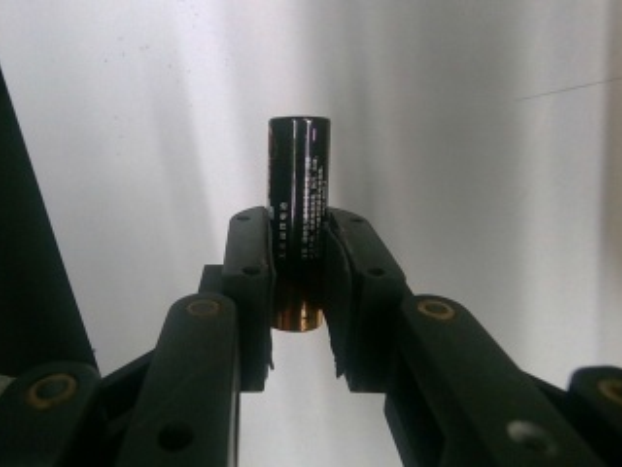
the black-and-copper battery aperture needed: 0.5 inches
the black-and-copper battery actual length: 2.1 inches
